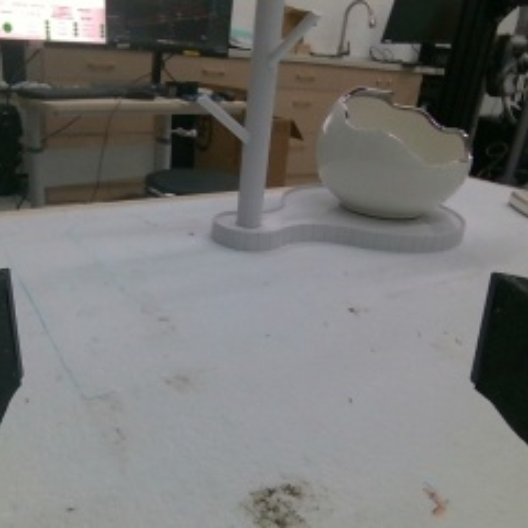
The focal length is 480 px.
narrower than 80 mm, the white bowl? (Y/N)
Answer:
N.
i need the depth for the white bowl
In millimeters, please.
Answer:
386 mm.
